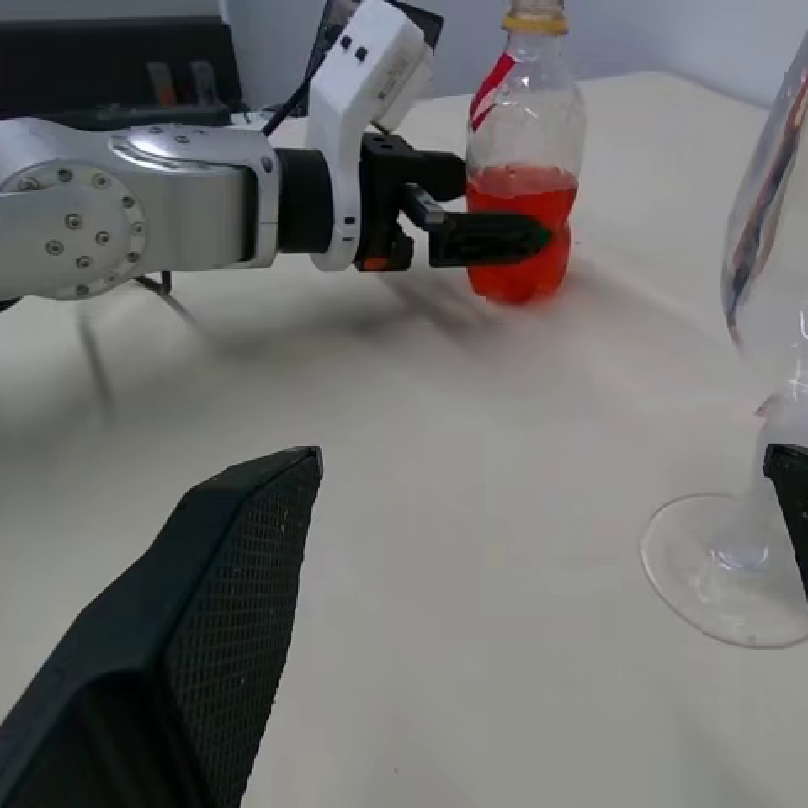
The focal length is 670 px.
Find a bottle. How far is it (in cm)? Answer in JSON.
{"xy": [526, 122], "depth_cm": 31.4}
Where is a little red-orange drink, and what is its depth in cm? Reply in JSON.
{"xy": [541, 192], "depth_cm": 33.4}
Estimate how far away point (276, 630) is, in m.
0.082
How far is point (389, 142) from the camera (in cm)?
32.5
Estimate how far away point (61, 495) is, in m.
0.263
